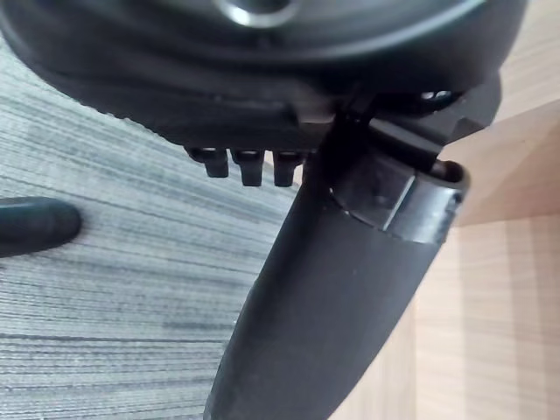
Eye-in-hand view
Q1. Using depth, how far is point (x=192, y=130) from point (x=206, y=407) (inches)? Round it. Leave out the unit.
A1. 3

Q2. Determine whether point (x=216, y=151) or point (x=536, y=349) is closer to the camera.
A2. point (x=216, y=151)

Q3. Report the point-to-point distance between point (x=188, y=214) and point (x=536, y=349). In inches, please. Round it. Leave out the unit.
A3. 27

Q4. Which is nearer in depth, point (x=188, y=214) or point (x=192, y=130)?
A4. point (x=192, y=130)

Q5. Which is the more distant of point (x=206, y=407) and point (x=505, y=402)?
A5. point (x=505, y=402)

